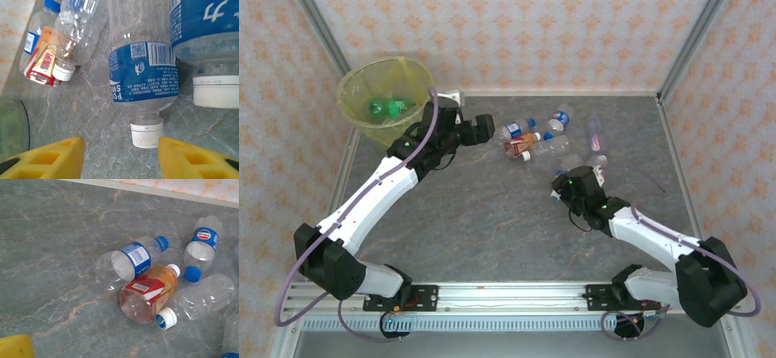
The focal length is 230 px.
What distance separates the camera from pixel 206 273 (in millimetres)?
475

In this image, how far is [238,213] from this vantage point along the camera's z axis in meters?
0.602

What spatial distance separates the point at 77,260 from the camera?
40.2 cm

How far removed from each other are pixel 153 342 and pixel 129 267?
5.21 inches

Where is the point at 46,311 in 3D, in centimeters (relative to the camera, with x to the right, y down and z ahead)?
(-10.8, 6.4, 35.3)

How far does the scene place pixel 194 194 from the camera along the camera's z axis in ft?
1.966

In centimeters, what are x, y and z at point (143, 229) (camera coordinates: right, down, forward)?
(5.1, -8.2, 47.6)

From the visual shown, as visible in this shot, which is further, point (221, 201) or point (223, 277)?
point (221, 201)

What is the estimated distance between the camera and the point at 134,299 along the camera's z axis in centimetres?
34.4

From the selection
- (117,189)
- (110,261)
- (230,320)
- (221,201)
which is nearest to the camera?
(110,261)

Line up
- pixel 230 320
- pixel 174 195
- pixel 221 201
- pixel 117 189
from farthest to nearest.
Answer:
pixel 221 201 → pixel 174 195 → pixel 117 189 → pixel 230 320

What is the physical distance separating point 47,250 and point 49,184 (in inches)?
5.83

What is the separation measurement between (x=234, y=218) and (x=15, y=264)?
0.535m

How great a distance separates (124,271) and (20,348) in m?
0.275

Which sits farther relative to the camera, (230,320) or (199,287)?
(230,320)

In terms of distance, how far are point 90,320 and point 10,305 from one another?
0.118 meters

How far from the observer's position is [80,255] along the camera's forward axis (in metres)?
0.409

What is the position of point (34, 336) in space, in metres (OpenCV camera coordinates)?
(-0.120, 0.095, 0.334)

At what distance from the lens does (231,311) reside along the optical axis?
451mm

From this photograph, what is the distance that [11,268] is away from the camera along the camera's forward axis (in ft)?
1.202

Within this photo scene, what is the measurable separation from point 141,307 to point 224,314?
0.684 feet

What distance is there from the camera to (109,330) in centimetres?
36.7
